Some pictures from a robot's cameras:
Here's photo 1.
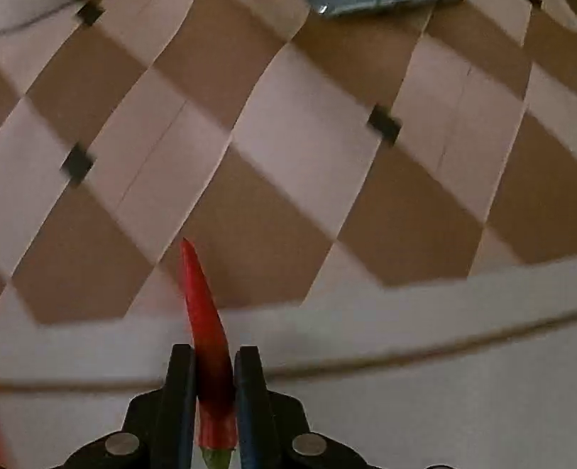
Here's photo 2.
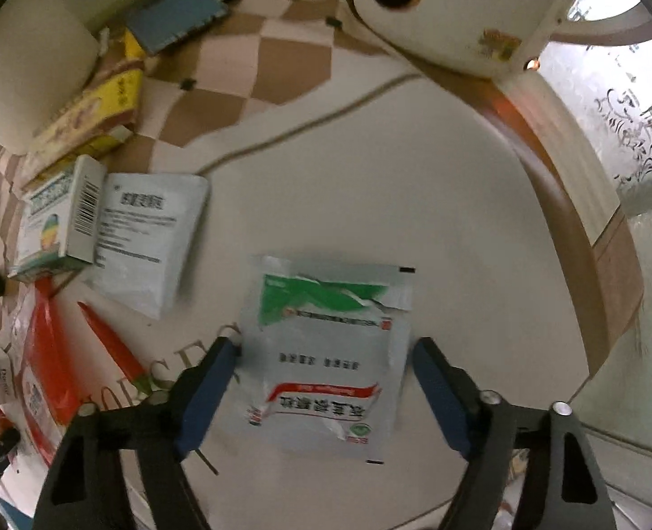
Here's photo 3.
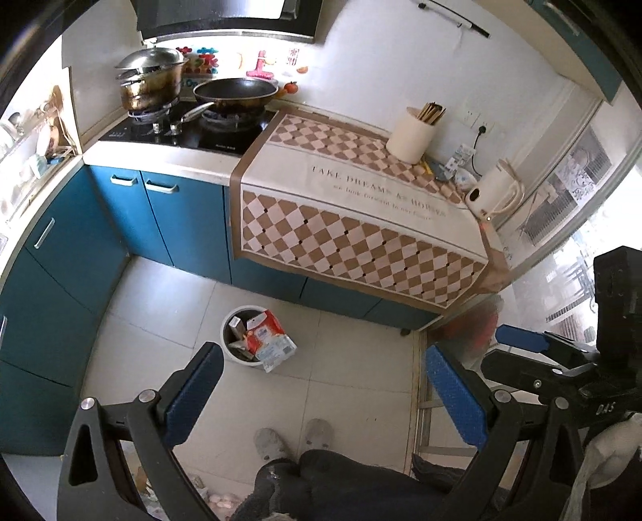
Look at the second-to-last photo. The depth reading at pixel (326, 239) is 112 millimetres.
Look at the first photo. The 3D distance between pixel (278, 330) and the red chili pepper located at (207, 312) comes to 24 millimetres.
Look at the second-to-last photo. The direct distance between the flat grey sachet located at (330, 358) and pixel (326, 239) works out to 48 millimetres.
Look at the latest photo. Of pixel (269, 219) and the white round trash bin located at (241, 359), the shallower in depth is pixel (269, 219).
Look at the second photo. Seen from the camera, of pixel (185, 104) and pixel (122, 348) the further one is pixel (185, 104).
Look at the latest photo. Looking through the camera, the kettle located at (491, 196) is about 738 millimetres away.
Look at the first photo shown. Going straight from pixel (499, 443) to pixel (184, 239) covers 124 millimetres.
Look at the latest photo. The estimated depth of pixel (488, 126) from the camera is 743 millimetres.
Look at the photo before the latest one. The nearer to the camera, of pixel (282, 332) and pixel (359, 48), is pixel (282, 332).
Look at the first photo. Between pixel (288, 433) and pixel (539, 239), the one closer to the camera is pixel (288, 433).
